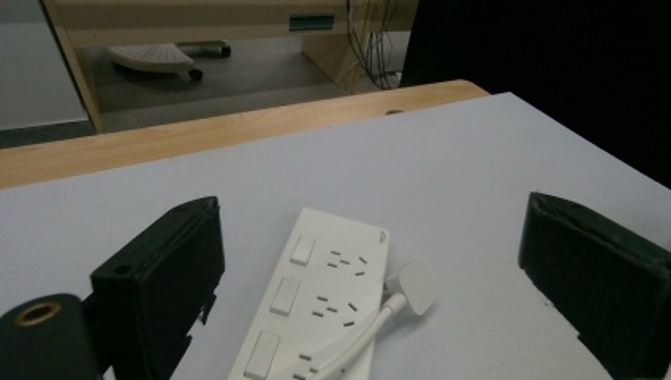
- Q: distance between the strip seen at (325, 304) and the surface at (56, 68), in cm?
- 137.5 cm.
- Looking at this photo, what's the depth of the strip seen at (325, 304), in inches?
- 10.0 in.
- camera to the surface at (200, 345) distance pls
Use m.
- 0.242 m.
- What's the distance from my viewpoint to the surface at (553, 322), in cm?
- 29.9 cm.
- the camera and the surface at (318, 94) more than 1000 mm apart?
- Yes.
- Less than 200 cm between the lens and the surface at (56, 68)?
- Yes.
